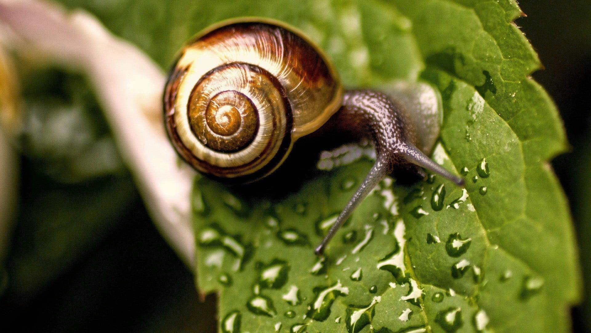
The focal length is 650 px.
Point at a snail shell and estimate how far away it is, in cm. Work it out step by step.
Pixel: (247, 96)
Edge pixels: (171, 139), (322, 54)
Size in the image = √((322 - 171)² + (139 - 54)²) = 173 px
Actual size ≈ 1.9 cm
Distance = focal length · actual size / size in the image = 650 · 1.9 / 173 = 7.1 cm
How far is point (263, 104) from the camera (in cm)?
7.0
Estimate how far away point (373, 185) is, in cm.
6.9
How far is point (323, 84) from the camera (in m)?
0.072
